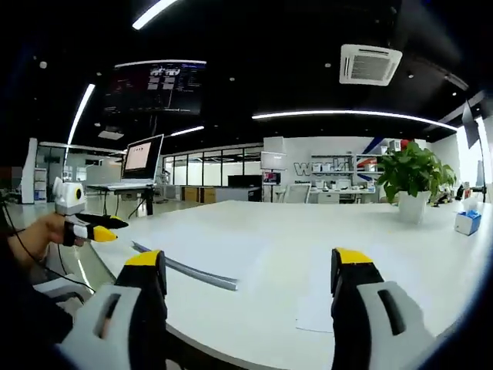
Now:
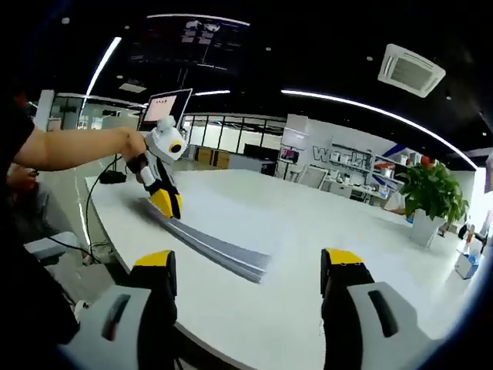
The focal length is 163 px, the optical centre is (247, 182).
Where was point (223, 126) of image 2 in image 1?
[204, 161]
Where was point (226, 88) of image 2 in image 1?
[200, 124]
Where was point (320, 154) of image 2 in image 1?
[302, 169]
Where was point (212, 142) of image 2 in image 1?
[196, 180]
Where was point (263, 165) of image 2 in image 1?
[249, 192]
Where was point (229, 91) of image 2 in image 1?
[203, 127]
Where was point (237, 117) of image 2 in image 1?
[216, 151]
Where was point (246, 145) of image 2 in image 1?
[229, 176]
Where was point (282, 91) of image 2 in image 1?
[253, 117]
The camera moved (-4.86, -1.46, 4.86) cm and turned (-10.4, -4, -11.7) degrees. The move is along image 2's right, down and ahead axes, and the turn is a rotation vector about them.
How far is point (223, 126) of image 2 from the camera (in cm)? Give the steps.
Same point in image 1: (204, 161)
Lens distortion: small
Without the rotation = (204, 161) rotated by (10.4, 4, 11.7) degrees = (223, 123)
Disparity in y = 123 - 126 = -3 px, too small to triangulate
Estimated depth ≈ 574.8 cm
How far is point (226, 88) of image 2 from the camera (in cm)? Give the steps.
Same point in image 1: (200, 124)
Lens distortion: too large to triangulate
Estimated depth ≈ 416.4 cm
